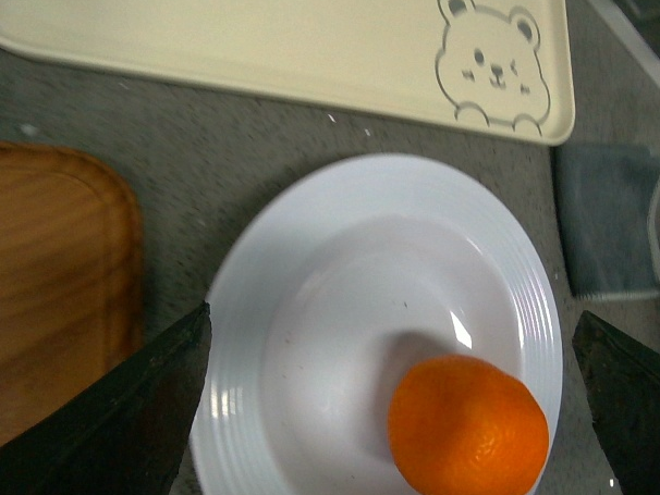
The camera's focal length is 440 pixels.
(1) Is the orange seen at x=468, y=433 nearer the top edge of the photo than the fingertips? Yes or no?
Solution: No.
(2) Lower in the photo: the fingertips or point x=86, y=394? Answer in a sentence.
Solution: Point x=86, y=394 is lower in the photo.
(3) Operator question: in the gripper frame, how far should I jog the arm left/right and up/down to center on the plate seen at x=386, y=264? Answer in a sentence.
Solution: In the gripper's own frame, pointing the fingers straight at the plate seen at x=386, y=264 calls for a shift of 1.1 centimetres right and 6.3 centimetres down.
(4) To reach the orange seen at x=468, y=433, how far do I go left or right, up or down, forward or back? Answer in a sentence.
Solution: You'd move 4.1 centimetres right, 9.2 centimetres down and 3.9 centimetres forward.
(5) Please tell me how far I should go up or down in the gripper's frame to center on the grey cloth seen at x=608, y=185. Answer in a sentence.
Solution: The up/down offset of the grey cloth seen at x=608, y=185 from the tool axis, in the gripper's own frame, is 6.5 centimetres down.
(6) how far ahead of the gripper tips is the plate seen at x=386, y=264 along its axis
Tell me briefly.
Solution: Looks like 12.7 centimetres.
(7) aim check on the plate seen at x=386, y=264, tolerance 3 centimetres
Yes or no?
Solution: No.
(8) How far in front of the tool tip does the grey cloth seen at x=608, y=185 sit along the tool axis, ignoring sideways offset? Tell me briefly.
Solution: 25.0 centimetres along the approach axis.
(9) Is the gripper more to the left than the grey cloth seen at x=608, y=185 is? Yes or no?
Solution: Yes.
